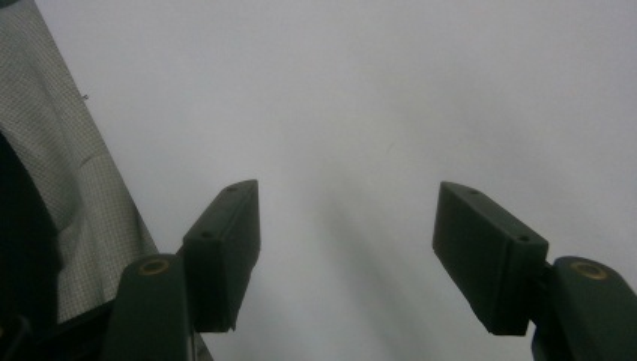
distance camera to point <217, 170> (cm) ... 16.9
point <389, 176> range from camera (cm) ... 16.6
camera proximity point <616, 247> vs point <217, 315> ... point <217, 315>
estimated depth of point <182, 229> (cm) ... 16.3
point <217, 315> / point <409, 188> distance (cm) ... 11.8
